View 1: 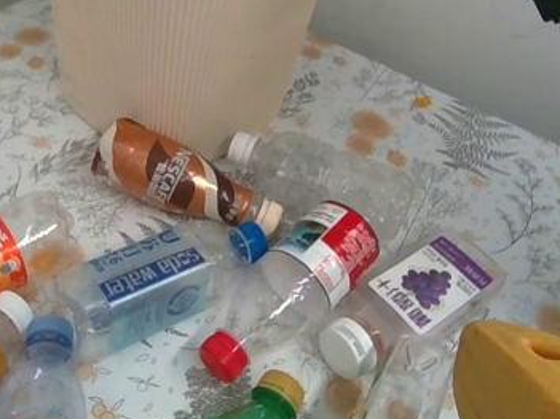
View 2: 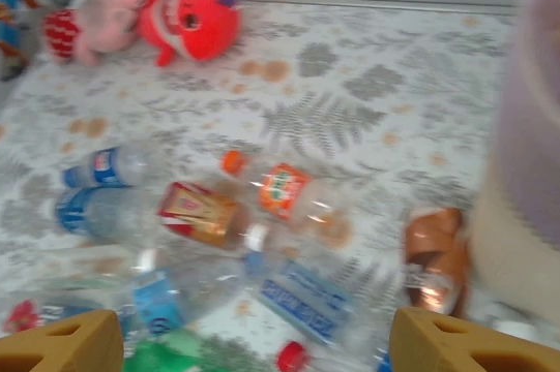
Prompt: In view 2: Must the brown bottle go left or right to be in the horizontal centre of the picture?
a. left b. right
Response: a

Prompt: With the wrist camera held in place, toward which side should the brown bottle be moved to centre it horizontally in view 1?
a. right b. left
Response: a

